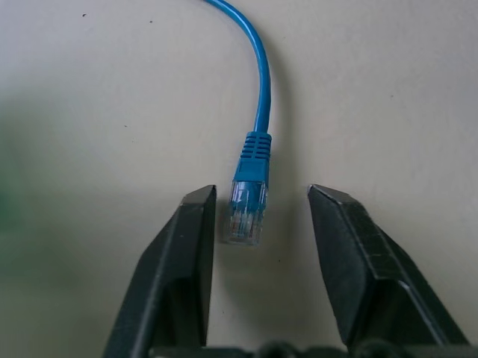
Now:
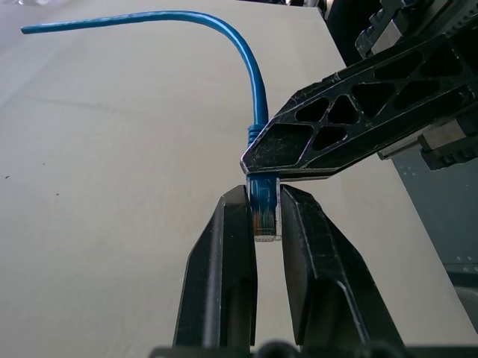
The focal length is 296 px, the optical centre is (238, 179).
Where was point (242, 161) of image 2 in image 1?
moved
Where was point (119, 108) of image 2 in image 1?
out of view
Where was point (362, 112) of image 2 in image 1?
moved
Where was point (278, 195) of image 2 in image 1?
on the gripper
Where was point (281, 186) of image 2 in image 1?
on the gripper
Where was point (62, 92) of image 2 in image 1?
out of view
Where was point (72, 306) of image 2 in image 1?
[223, 95]
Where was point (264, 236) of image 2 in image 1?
on the gripper
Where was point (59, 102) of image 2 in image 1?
out of view
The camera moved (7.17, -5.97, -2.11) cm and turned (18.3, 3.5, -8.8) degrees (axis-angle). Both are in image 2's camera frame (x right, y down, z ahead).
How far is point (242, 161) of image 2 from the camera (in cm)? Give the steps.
In image 1: it moved, so can't triangulate
Estimated depth ~ 9.7 cm
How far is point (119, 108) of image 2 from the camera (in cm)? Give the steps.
In image 1: out of view, so can't triangulate
Estimated depth ~ 26.6 cm
